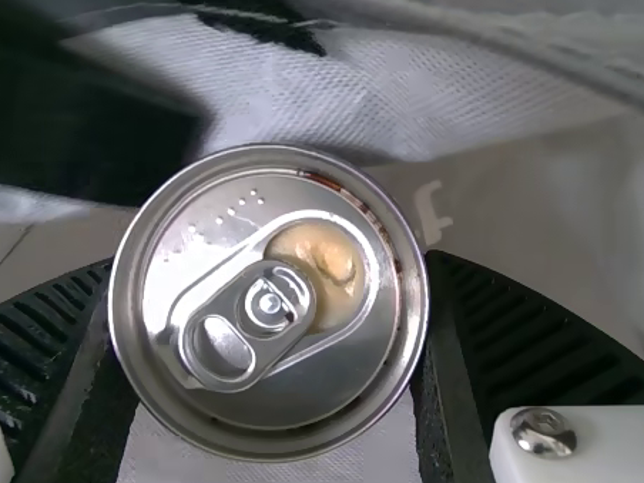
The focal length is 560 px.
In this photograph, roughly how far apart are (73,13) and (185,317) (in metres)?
0.065

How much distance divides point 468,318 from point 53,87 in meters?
0.082

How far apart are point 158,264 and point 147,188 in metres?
0.025

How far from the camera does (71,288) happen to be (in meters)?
0.100

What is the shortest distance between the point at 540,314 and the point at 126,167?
0.081m

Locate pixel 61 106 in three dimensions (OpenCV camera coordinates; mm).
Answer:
(-47, -24, 100)

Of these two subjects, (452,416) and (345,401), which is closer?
(452,416)

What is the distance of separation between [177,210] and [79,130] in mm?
27

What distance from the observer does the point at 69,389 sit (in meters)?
0.079

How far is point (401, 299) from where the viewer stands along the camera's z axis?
9.4 cm

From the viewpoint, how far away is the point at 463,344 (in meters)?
0.086

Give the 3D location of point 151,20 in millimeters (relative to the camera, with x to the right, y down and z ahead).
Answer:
(-34, -44, 110)

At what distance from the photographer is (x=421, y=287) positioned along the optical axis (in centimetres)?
9.4

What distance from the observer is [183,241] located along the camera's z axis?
95 millimetres

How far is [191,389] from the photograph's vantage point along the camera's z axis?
95 millimetres

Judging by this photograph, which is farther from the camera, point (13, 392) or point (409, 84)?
point (409, 84)

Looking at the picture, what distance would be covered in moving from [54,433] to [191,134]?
6.5cm

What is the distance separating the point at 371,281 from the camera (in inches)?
3.73

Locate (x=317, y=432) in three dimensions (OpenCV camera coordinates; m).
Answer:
(-0.001, 0.032, 0.095)

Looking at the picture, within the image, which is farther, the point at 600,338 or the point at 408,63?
the point at 408,63

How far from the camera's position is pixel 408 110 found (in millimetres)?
113
